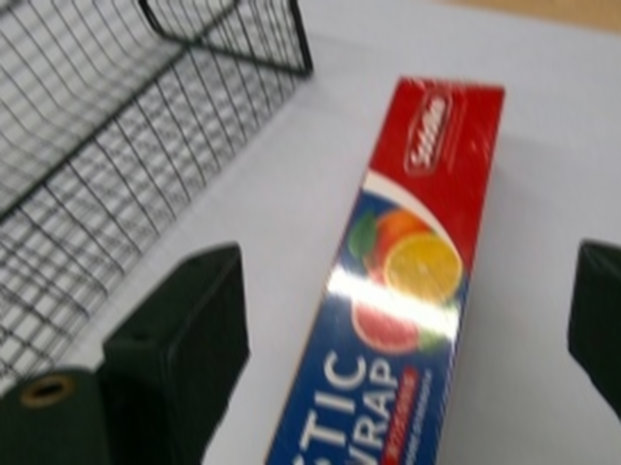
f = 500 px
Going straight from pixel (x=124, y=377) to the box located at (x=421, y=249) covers 0.137 m.
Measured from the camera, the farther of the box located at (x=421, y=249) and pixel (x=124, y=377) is the box located at (x=421, y=249).
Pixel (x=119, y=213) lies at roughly 0.302 m from the camera.
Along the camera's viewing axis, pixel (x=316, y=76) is 0.341 m out.
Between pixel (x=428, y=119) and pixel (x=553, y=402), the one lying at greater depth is pixel (x=428, y=119).
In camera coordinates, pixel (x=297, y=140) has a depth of 0.308 m.
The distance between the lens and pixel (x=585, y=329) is 0.088 m.
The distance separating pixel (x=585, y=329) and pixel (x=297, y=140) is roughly 0.240 m.
